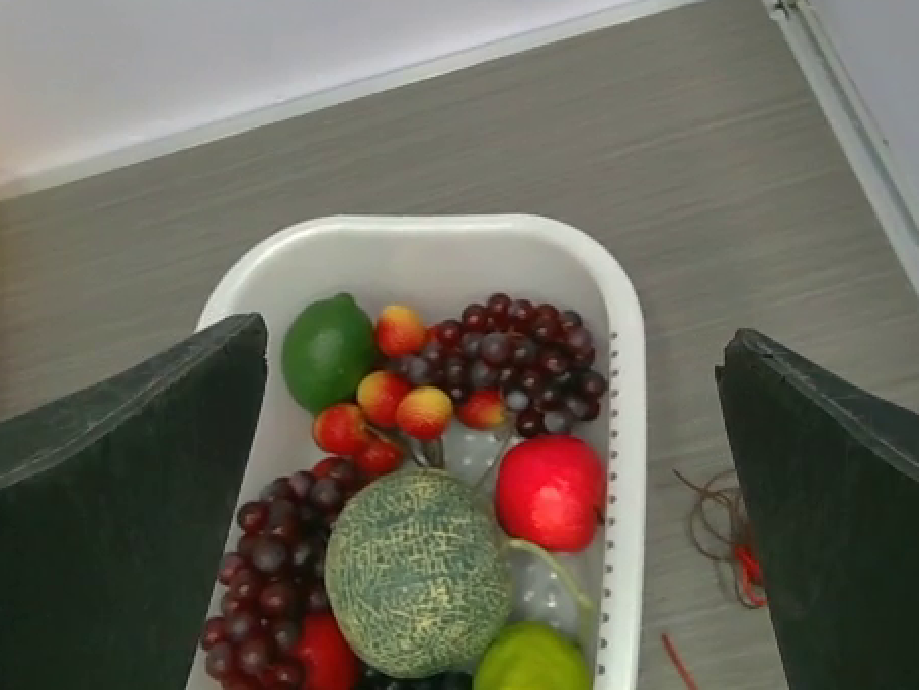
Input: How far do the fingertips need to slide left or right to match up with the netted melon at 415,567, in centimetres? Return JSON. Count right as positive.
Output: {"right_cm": -4.6}
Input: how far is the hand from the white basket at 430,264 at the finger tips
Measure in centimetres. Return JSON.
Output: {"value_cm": 41.0}
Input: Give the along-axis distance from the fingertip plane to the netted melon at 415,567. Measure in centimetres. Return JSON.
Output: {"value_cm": 6.3}
